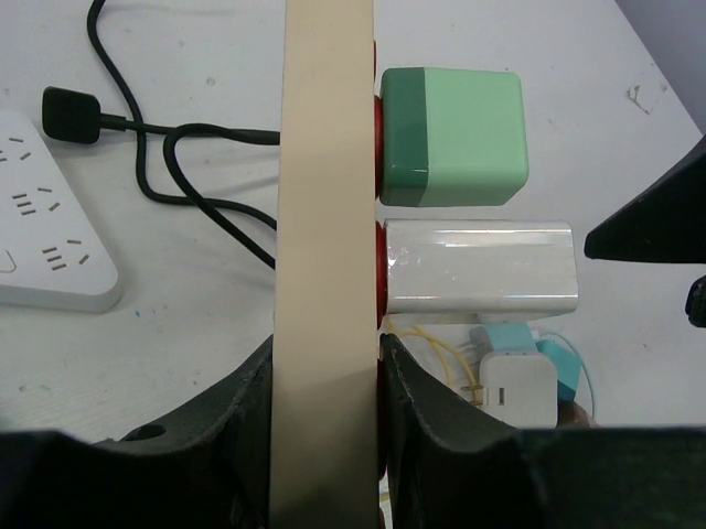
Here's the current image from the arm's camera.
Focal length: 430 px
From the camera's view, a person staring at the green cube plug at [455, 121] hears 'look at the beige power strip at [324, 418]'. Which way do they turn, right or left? left
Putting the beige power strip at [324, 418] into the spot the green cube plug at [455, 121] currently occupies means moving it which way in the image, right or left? right
